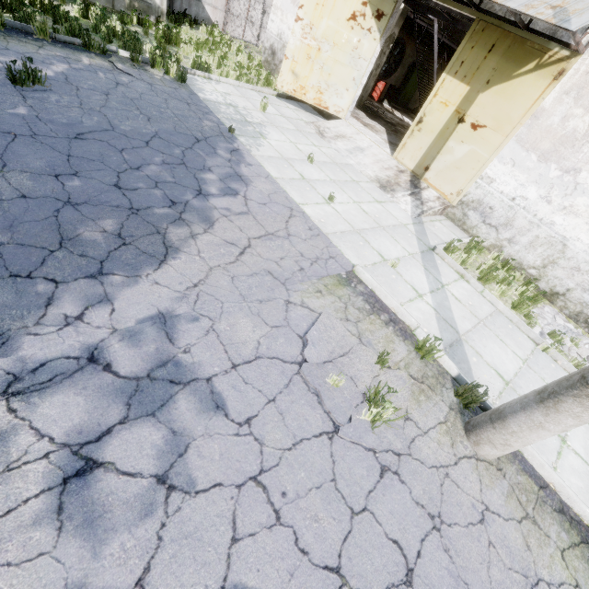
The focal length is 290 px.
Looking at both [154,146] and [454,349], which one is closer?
[454,349]

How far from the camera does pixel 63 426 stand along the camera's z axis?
2361 mm

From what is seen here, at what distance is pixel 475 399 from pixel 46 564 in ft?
15.0

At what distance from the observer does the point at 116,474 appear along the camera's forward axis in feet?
7.50

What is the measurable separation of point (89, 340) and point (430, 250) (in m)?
7.12

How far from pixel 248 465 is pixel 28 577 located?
150cm

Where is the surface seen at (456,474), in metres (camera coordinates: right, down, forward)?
(1.86, 2.07, 3.39)

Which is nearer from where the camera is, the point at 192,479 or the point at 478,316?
the point at 192,479

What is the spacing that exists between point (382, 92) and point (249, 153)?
51.6 ft

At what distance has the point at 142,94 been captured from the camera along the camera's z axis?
714cm

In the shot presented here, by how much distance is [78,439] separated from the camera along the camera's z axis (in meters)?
2.34

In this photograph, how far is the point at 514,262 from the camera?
808 centimetres

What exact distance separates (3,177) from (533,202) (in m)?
10.9

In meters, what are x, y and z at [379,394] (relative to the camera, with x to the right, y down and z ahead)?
(0.98, 1.15, 3.39)

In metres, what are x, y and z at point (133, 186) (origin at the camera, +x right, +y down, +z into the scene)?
(-2.56, -1.72, 4.70)

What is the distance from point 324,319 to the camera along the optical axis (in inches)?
164

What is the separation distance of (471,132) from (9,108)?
10550 mm

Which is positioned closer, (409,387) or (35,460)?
(35,460)

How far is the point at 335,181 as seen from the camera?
802cm

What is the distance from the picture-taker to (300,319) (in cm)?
411

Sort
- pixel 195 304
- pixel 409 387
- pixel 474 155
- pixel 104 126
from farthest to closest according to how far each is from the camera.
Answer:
1. pixel 474 155
2. pixel 104 126
3. pixel 409 387
4. pixel 195 304

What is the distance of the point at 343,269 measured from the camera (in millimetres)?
5340

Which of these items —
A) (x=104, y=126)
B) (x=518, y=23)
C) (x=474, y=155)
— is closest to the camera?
(x=104, y=126)
